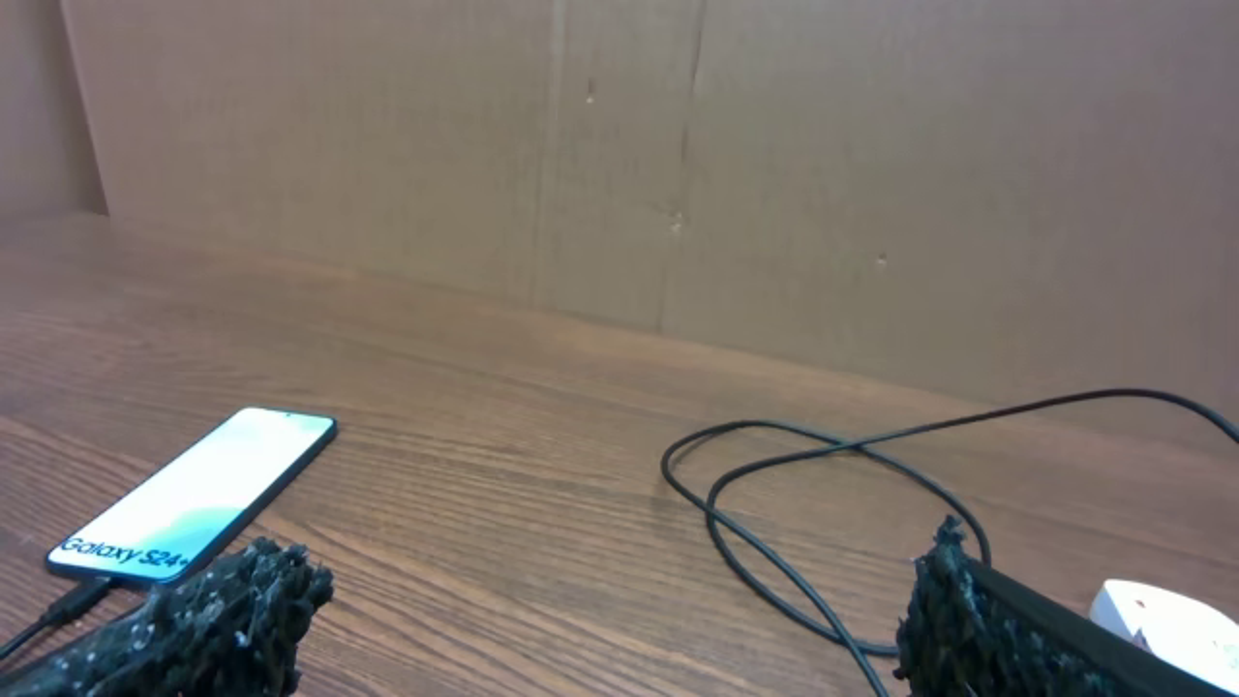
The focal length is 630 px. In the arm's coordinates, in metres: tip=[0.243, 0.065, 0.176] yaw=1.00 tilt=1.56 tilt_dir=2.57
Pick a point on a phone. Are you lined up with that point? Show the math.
Phone: at (157, 535)
Going straight down, the gripper lands: below the picture
Gap right in the picture ~ -0.231 m
Gap up in the picture ~ 0.187 m
Picture right, in the arm's axes = (cos(yaw), sin(yaw)) = (cos(1.00), sin(1.00)) = (0.540, 0.841)
Picture up, in the arm's axes = (-sin(yaw), cos(yaw)) = (-0.841, 0.540)
Move = gap right * picture right + gap up * picture up = -0.231 * (0.540, 0.841) + 0.187 * (-0.841, 0.540) = (-0.282, -0.093) m
New position = tip + move = (0.243, 0.065) + (-0.282, -0.093) = (-0.039, -0.028) m
Length of the move = sqrt((-0.282)**2 + (-0.093)**2) = 0.297 m
Lined up (within 0.02 m)? 0.297 >= 0.02, so no
